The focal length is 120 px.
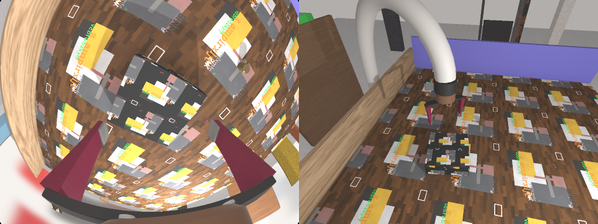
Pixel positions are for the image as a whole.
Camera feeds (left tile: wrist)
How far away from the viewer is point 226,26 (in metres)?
0.171

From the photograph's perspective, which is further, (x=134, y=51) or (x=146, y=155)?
(x=146, y=155)

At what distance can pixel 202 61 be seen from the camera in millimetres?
222

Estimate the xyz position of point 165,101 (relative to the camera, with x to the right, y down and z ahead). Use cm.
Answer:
(3.0, -1.9, 21.5)

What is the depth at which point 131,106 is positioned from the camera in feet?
0.731

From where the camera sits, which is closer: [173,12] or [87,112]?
[173,12]

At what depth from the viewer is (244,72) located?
7.77 inches

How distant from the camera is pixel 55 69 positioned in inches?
9.42

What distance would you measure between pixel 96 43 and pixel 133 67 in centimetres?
12.5

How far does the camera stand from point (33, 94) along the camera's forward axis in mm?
276

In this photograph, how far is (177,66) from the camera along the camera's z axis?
234 millimetres

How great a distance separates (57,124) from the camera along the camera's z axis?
339 millimetres

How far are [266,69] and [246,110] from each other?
15.2 centimetres

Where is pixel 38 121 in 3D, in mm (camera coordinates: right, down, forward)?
(-500, 43, 347)

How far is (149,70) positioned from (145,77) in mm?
14

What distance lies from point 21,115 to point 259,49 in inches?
31.66

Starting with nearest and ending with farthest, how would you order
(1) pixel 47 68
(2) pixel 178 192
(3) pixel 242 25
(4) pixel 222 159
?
(3) pixel 242 25, (1) pixel 47 68, (4) pixel 222 159, (2) pixel 178 192
